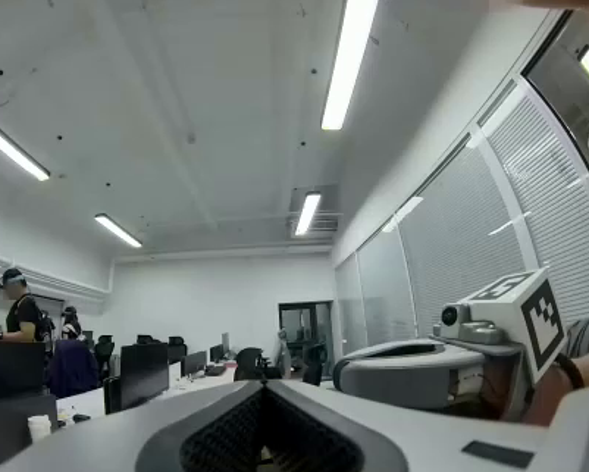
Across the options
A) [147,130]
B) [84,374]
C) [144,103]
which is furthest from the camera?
[147,130]

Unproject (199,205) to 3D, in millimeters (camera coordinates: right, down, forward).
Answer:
(-1688, -585, 3748)

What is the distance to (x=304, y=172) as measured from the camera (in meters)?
3.90

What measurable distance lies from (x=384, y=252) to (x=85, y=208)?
4992mm

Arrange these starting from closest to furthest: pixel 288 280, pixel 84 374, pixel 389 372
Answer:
1. pixel 389 372
2. pixel 84 374
3. pixel 288 280

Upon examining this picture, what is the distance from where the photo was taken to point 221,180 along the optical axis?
3556 millimetres

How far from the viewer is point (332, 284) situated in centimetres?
479.0

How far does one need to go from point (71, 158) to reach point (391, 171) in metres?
4.23

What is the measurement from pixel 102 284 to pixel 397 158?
6001 mm

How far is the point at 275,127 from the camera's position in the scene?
2.86 meters

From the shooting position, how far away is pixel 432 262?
1.87 meters

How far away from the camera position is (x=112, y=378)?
89.1 cm

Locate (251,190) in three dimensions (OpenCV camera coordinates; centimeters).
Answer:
(-75.5, -83.5, 395.8)

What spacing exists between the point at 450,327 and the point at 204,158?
11.342 feet

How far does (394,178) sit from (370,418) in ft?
9.01

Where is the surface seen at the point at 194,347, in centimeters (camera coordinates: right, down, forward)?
(-199.0, 224.1, 381.4)

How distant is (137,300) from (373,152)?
5.25 meters

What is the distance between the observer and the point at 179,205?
12.551 feet

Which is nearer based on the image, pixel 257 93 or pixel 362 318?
pixel 257 93

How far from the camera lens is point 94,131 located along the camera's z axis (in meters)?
2.04

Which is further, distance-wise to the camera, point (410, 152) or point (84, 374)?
point (410, 152)

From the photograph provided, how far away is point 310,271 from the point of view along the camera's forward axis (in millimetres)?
4838

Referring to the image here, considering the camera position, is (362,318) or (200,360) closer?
(200,360)
